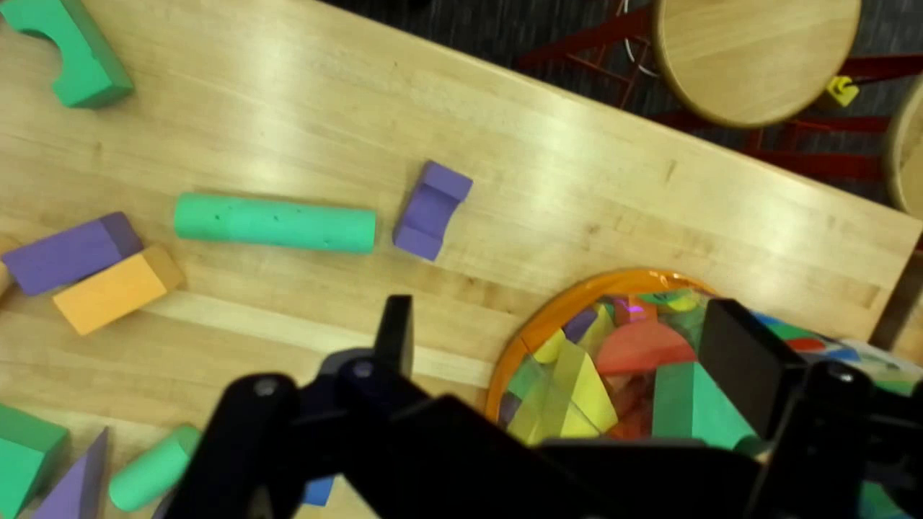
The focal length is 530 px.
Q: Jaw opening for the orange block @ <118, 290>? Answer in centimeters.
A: Approx. 3.9 cm
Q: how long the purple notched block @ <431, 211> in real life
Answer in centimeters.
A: Approx. 7.5 cm
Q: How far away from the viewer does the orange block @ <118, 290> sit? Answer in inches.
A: Approx. 16.3 in
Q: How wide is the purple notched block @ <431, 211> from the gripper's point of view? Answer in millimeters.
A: Approx. 38 mm
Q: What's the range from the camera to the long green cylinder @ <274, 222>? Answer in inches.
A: Approx. 16.4 in
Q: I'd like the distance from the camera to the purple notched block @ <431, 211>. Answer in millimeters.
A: Approx. 440 mm
